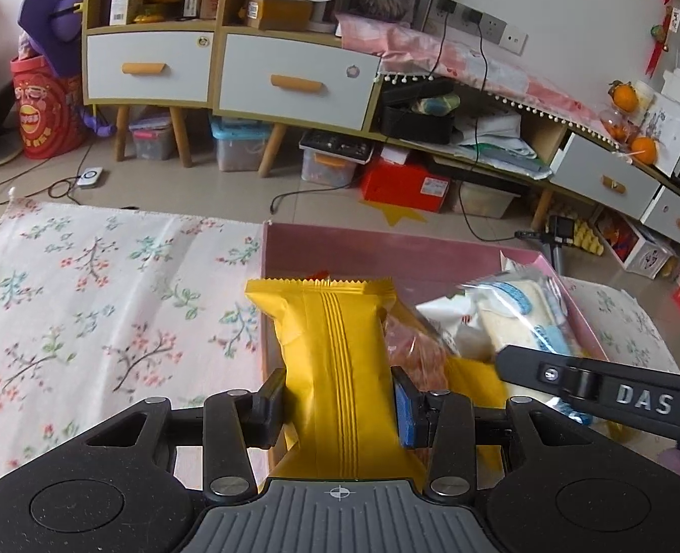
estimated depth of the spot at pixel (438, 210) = 106.3 centimetres
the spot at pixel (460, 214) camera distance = 109.0 centimetres
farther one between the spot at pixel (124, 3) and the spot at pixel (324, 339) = the spot at pixel (124, 3)
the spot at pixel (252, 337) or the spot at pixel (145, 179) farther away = the spot at pixel (145, 179)
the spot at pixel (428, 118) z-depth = 86.0 centimetres
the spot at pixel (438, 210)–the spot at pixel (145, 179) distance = 83.5 centimetres
